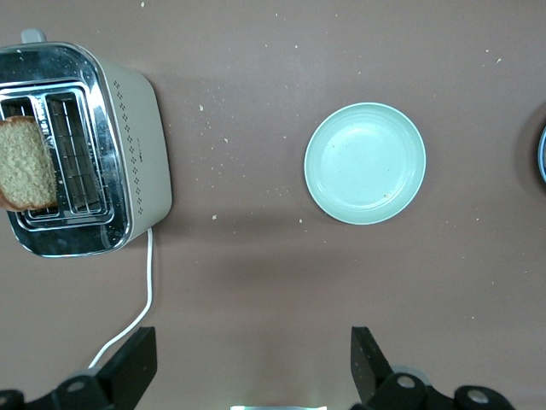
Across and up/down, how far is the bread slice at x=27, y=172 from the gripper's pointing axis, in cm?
27.5cm to the left; 8.4cm up.

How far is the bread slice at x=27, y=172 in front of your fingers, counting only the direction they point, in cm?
21.9cm.

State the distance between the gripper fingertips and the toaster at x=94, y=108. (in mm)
333mm.

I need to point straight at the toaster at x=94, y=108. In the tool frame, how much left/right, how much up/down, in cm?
19.5cm to the left; 15.6cm up.

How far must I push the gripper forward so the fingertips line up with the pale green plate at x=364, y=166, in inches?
15.9in.

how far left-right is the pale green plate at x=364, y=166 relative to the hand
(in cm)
15.9cm to the right.

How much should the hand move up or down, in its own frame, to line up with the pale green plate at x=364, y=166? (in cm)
9.9cm up.

